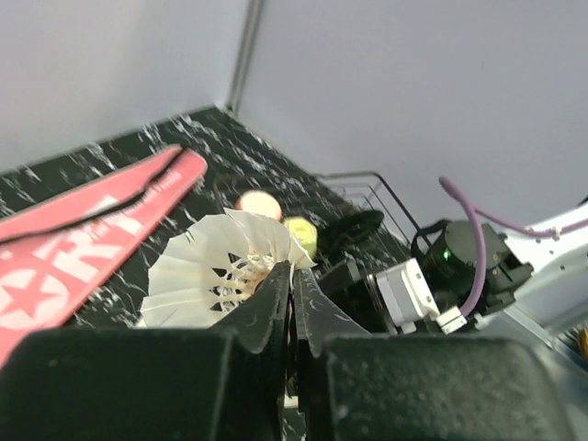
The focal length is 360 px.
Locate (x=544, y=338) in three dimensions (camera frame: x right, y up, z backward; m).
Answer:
(0.576, -0.265, -0.819)

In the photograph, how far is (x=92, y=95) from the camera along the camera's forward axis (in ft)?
2.307

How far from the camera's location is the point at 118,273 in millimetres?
597

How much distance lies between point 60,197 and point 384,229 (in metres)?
0.701

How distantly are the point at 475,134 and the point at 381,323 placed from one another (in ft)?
1.924

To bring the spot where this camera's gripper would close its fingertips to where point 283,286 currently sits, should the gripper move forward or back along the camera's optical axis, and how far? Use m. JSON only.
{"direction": "back", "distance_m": 0.038}

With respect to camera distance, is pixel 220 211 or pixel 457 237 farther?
pixel 220 211

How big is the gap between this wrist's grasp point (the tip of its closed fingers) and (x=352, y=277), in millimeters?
193

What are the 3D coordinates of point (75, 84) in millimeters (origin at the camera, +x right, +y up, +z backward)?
(-410, 261, -662)

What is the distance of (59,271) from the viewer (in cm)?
55.3

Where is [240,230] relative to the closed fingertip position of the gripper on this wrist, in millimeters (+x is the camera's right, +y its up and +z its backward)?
(-22, 17, -10)

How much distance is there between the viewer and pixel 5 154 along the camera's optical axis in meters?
0.643

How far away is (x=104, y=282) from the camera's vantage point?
0.577 m

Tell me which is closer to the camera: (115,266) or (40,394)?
(40,394)

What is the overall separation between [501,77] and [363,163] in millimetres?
353

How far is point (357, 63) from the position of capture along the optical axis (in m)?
0.819

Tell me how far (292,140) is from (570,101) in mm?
631

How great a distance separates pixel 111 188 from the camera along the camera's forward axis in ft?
2.258

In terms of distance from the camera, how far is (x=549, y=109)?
0.657 metres

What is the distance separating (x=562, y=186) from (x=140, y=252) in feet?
2.691

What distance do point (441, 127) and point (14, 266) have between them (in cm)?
83.0

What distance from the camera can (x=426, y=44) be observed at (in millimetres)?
721

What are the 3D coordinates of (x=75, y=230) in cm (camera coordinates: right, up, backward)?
(-37.7, -1.1, -60.9)

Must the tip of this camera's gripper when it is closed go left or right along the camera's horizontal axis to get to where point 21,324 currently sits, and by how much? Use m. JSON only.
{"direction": "left", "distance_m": 0.376}

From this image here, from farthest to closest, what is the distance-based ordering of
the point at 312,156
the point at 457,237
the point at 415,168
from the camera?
1. the point at 312,156
2. the point at 415,168
3. the point at 457,237

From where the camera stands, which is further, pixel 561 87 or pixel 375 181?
pixel 375 181

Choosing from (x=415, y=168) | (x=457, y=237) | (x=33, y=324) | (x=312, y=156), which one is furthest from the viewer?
(x=312, y=156)
